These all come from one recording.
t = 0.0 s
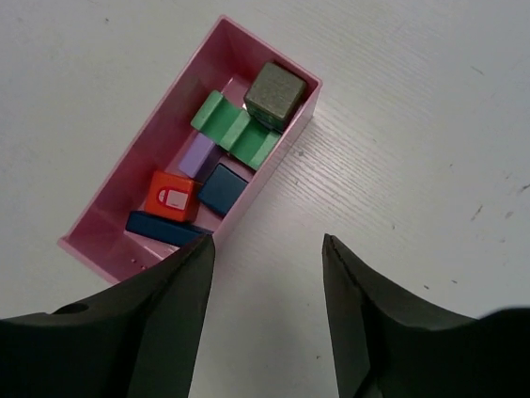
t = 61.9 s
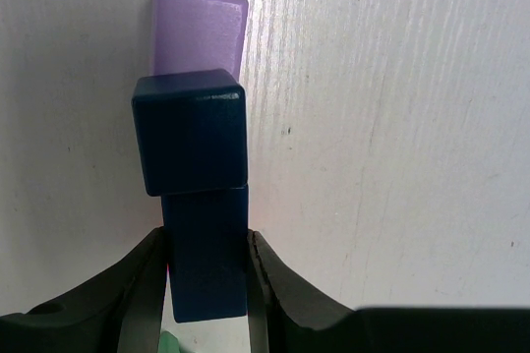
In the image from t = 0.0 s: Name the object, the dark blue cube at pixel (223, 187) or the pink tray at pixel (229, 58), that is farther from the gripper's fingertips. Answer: the pink tray
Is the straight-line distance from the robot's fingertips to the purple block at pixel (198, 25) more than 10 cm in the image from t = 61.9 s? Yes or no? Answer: no
